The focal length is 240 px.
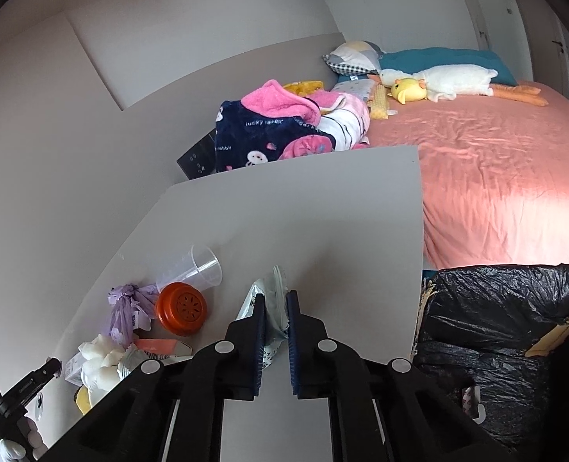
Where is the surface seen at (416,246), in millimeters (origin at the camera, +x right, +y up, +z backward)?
(99, -10, -160)

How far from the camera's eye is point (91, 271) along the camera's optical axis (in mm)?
347

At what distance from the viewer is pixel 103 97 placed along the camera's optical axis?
0.33 m

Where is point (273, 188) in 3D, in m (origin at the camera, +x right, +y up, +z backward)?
(-0.013, 0.053, -0.297)

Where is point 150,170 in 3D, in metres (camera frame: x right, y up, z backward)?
(-0.294, 0.137, -0.460)

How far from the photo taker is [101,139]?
13.84 inches

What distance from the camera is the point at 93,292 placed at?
32.7 cm

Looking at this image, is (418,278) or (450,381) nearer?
(418,278)

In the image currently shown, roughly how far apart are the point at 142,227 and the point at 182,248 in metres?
0.20

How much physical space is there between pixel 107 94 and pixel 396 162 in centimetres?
54.6

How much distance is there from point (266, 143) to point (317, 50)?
131.8 cm

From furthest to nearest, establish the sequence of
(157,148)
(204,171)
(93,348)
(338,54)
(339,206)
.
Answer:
1. (338,54)
2. (204,171)
3. (157,148)
4. (339,206)
5. (93,348)

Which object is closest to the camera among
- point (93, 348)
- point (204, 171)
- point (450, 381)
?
point (93, 348)

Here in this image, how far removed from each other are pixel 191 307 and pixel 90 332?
24.4 centimetres

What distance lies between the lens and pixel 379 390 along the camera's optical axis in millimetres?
60

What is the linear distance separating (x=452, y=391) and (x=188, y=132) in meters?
0.77

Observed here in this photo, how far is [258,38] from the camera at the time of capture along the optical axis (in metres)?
0.76

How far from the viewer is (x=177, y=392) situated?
0.188 feet

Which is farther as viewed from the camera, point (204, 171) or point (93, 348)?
point (204, 171)

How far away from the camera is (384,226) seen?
186 millimetres

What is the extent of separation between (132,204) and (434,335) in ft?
1.97

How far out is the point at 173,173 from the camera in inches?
20.21

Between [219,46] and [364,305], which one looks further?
[219,46]
